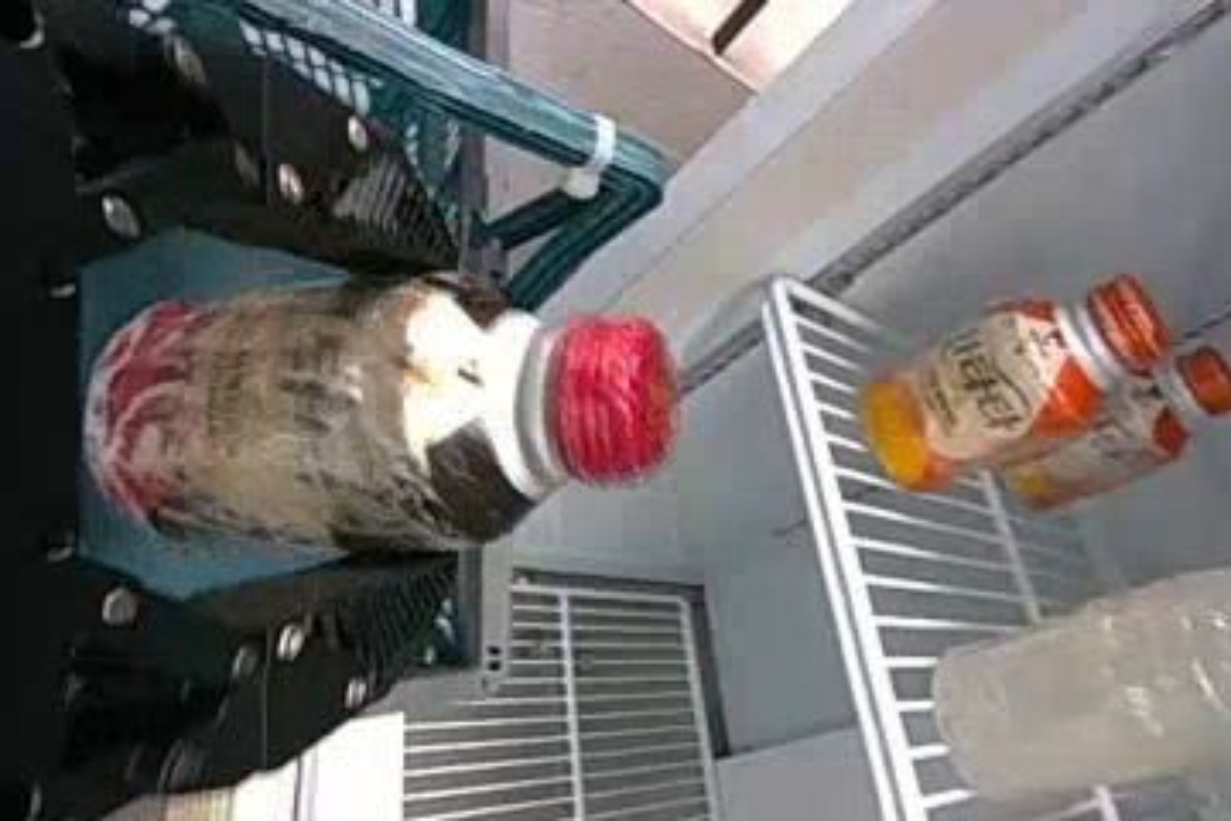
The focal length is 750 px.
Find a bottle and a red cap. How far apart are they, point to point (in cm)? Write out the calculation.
Bottle: at (996, 395), depth ≈ 31.5 cm
Red cap: at (617, 401), depth ≈ 16.4 cm
Difference in the image plane ≈ 14.4 cm
Depth difference = 31.5 - 16.4 = 15.1 cm
Total distance = √(difference in the image plane² + depth difference²) = √(14.4² + 15.1²) = 20.9 cm
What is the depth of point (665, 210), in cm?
36.6
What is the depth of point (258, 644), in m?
0.119
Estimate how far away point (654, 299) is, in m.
0.394
